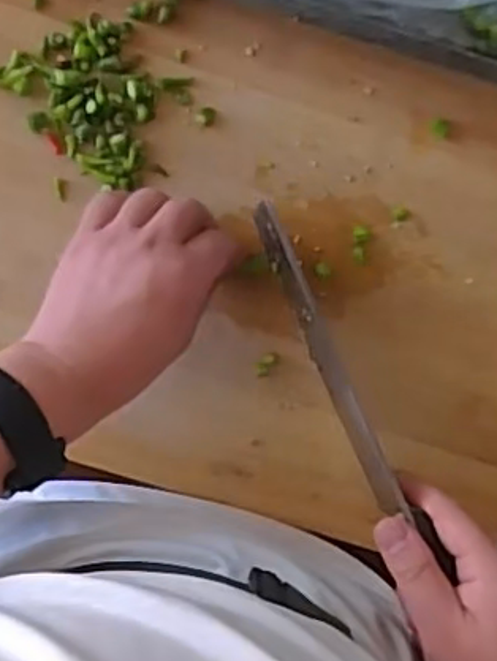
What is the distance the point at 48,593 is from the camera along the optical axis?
351 millimetres

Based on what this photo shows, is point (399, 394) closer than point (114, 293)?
No

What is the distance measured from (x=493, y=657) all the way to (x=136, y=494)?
23.1 centimetres

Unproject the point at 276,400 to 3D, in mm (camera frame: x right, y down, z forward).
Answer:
(17, 43, 544)

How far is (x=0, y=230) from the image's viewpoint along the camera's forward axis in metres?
0.522

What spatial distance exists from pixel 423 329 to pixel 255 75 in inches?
7.22

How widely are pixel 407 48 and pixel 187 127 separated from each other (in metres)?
0.136

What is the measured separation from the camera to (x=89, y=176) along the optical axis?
528 millimetres

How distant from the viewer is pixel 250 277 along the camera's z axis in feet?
1.785

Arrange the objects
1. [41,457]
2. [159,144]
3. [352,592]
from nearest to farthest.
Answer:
1. [41,457]
2. [352,592]
3. [159,144]

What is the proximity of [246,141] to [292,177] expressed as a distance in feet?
0.115

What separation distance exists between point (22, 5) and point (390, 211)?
247 millimetres

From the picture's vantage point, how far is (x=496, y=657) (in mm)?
417

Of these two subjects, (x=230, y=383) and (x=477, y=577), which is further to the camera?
(x=230, y=383)

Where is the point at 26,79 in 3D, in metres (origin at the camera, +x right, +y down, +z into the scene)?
(-0.130, -0.146, 0.519)

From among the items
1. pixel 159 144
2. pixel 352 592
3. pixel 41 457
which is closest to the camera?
pixel 41 457

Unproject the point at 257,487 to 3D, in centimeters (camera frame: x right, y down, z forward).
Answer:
(0.5, 9.6, 54.7)

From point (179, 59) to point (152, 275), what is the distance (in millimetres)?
154

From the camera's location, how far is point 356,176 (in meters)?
0.536

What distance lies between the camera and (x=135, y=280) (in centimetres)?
45.1

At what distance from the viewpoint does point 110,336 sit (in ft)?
1.452

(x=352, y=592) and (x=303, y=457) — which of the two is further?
(x=303, y=457)

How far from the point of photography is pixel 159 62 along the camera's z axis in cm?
52.4
